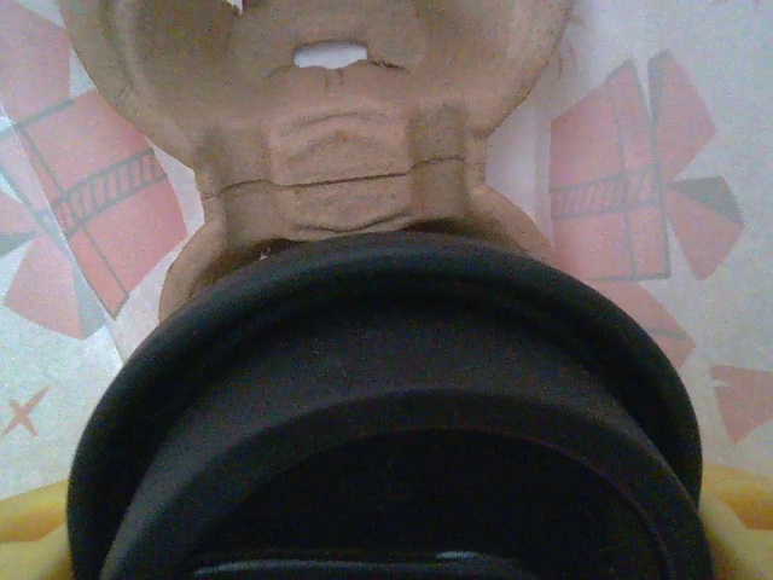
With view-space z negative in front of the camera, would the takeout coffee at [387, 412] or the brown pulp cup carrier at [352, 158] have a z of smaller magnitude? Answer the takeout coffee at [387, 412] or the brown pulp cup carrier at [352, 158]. the takeout coffee
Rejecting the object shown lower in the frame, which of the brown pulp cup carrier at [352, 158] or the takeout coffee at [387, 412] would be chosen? the brown pulp cup carrier
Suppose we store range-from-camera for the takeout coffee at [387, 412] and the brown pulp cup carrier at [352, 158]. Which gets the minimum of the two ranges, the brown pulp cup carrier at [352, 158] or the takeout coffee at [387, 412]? the takeout coffee
